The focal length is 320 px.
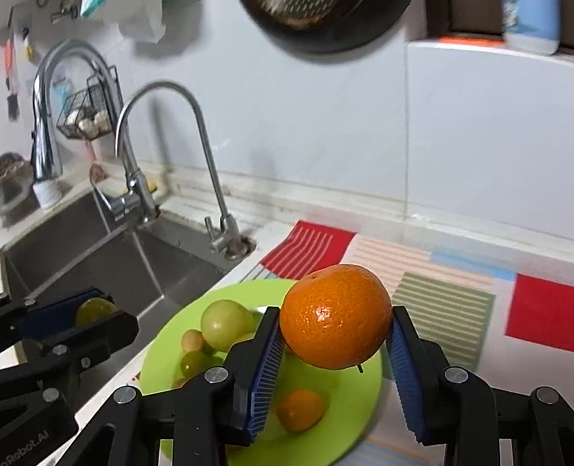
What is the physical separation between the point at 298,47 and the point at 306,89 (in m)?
0.058

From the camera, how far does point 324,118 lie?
0.372 meters

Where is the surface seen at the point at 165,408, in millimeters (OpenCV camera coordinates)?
(-32, 44, 68)

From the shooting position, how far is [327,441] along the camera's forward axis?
19.4 centimetres

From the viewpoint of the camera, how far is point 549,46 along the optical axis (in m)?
0.182

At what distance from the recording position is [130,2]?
13.61 inches

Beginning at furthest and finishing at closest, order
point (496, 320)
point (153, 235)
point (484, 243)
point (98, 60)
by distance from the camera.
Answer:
point (153, 235)
point (98, 60)
point (484, 243)
point (496, 320)

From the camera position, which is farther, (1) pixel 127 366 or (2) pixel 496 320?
(1) pixel 127 366

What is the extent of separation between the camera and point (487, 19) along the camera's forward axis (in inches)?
9.46

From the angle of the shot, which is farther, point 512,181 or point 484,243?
point 484,243

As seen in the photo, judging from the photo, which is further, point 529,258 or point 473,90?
point 529,258

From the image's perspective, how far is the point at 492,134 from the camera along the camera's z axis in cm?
25.6

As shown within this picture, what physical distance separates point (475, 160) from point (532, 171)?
6.4 centimetres

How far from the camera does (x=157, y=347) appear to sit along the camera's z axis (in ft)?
0.959

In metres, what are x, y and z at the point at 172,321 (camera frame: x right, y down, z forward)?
(-0.126, 0.094, 0.320)

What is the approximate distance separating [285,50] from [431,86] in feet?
0.606

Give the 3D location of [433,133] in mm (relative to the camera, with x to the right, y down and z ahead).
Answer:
(151, -105, 297)

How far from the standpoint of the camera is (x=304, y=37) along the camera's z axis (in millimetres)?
295

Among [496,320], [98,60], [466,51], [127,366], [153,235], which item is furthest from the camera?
[153,235]

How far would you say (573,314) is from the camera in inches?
8.82

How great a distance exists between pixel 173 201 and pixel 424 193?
498 millimetres

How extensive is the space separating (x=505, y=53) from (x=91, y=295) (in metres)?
0.370

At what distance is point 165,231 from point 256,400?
21.61 inches
